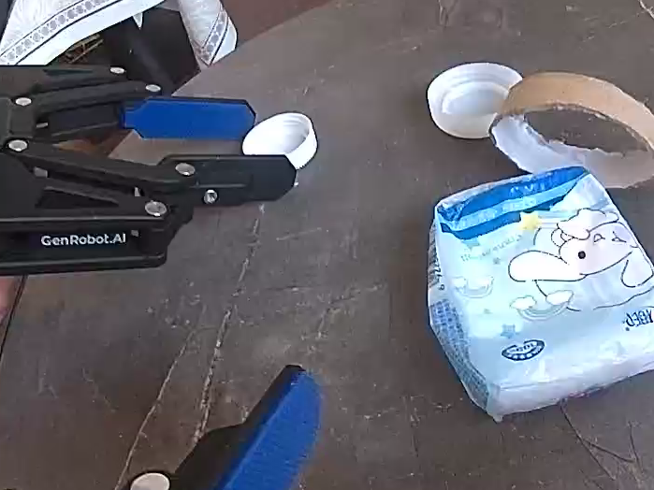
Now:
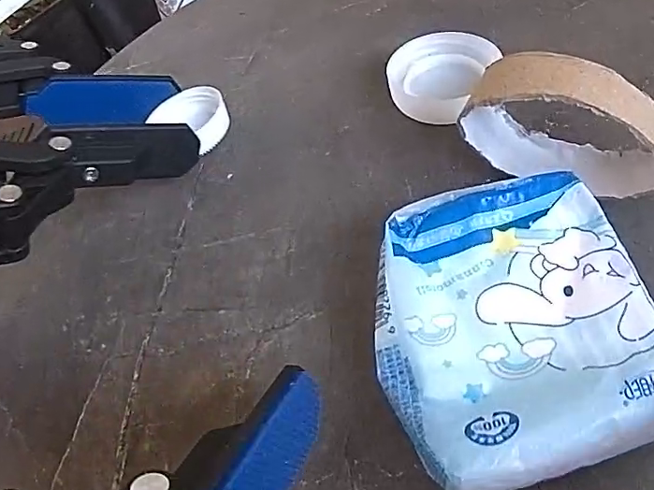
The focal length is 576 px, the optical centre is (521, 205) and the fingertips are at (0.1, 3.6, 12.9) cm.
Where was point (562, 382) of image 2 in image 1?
[578, 319]
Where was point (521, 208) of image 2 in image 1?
[542, 195]
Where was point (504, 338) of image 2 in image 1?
[531, 291]
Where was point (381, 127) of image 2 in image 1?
[424, 142]
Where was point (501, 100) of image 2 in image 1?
[523, 111]
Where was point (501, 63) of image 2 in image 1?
[521, 83]
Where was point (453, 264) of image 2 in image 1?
[489, 239]
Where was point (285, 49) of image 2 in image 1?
[335, 82]
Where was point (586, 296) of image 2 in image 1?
[595, 257]
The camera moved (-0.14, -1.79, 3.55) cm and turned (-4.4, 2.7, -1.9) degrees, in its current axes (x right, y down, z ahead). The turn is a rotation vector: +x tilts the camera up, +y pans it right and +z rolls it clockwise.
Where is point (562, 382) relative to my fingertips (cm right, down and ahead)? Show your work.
Same point in image 1: (578, 319)
Lens distortion: small
Corrected for the turn = (578, 319) rotated by (4.4, -2.7, 1.9) degrees = (547, 275)
Shift in y = 275 - 382 = -107 px
Pixels from centre = 275 - 205 = 70 px
Depth = (focal length * move down - pixels from centre * move ahead) / shift = (576 * (-1.79) - 70 * 3.55) / (-107) = (-1031.04 - 248.5) / (-107) = -1279.54 / (-107) = 12.0 cm
Right of the camera = (x - centre x) * depth / focal length = (562 - 521) * 12.0 / 576 = 0.9 cm
Down from the camera = (y - centre y) * depth / focal length = (382 - 205) * 12.0 / 576 = 3.7 cm
From the fingertips = (right, down, depth) - fingertips = (0.9, 3.7, 12.0) - (0.1, 3.6, 12.9) = (0.8, 0.1, -0.9) cm
Is that point where the fingertips would close? yes
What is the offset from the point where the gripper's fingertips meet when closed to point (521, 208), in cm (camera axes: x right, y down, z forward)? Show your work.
Same point in image 1: (542, 195)
Lens distortion: small
Corrected for the turn = (542, 195) rotated by (4.4, -2.7, 1.9) degrees = (516, 151)
Shift in y = 151 - 208 = -57 px
Pixels from centre = 151 - 205 = -54 px
Depth = (focal length * move down - pixels from centre * move ahead) / shift = (576 * (-1.79) - (-54) * 3.55) / (-57) = (-1031.04 - (-191.7)) / (-57) = -839.34 / (-57) = 14.7 cm
Right of the camera = (x - centre x) * depth / focal length = (521 - 521) * 14.7 / 576 = 0.0 cm
Down from the camera = (y - centre y) * depth / focal length = (208 - 205) * 14.7 / 576 = 0.1 cm
From the fingertips = (right, down, depth) - fingertips = (0.0, 0.1, 14.7) - (0.1, 3.6, 12.9) = (-0.1, -3.5, 1.8) cm
Is that point where the fingertips would close? no
